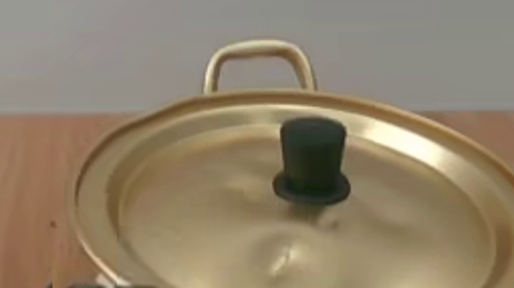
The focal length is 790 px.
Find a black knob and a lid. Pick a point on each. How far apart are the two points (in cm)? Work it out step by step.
Black knob: at (313, 139), depth ~ 26.9 cm
Lid: at (299, 220), depth ~ 26.8 cm
Gap across the image ~ 2.8 cm
Depth gap = 26.9 - 26.8 = 0.1 cm
Total distance = sqrt(gap across the image**2 + depth gap**2) = sqrt(2.8**2 + 0.1**2) = 2.8 cm
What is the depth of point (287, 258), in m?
0.254
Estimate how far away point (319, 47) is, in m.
0.480
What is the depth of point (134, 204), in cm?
28.6
